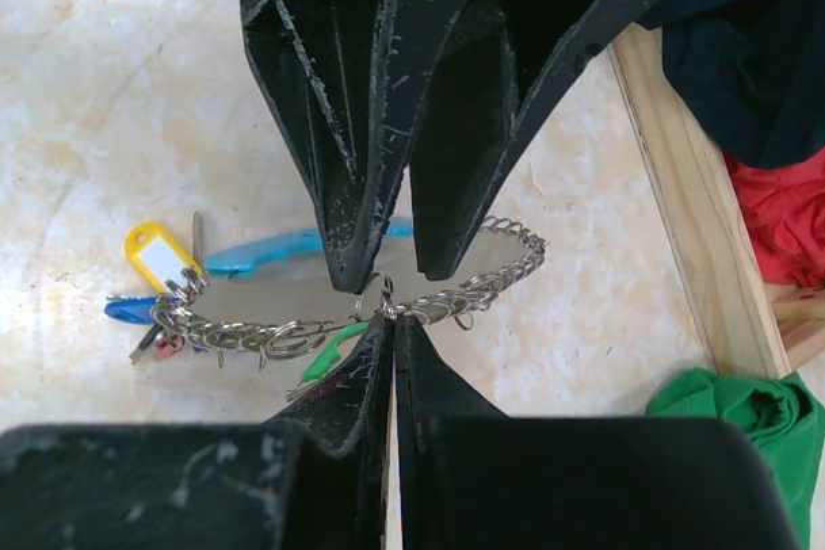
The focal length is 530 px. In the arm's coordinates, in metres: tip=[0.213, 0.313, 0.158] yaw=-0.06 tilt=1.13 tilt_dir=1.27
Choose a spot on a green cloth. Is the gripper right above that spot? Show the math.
Green cloth: at (783, 419)
Spot straight below the gripper: (274, 342)
Offset right in the picture ≈ 0.326 m
Offset up in the picture ≈ -0.048 m
Picture right, in the arm's axes = (cos(yaw), sin(yaw)) = (cos(-0.06), sin(-0.06)) = (0.998, -0.060)
Picture up, in the arm's axes = (-sin(yaw), cos(yaw)) = (0.060, 0.998)
Move = offset right × picture right + offset up × picture up = 0.326 × (0.998, -0.060) + (-0.048) × (0.060, 0.998) = (0.322, -0.067) m
Target = tip + move = (0.213, 0.313) + (0.322, -0.067) = (0.535, 0.246) m
Length of the move = √(0.322² + (-0.067)²) = 0.329 m
Lined up (within 0.02 m)? 0.329 ≥ 0.02, so no
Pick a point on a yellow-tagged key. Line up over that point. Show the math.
Yellow-tagged key: at (151, 248)
Spot straight below the gripper: (274, 342)
Offset right in the picture ≈ -0.063 m
Offset up in the picture ≈ 0.042 m
Picture right, in the arm's axes = (cos(yaw), sin(yaw)) = (cos(-0.06), sin(-0.06)) = (0.998, -0.060)
Picture up, in the arm's axes = (-sin(yaw), cos(yaw)) = (0.060, 0.998)
Move = offset right × picture right + offset up × picture up = -0.063 × (0.998, -0.060) + 0.042 × (0.060, 0.998) = (-0.060, 0.046) m
Target = tip + move = (0.213, 0.313) + (-0.060, 0.046) = (0.153, 0.359) m
Length of the move = √((-0.060)² + 0.046²) = 0.076 m
Lined up to begin with (within 0.02 m)? 0.076 ≥ 0.02, so no
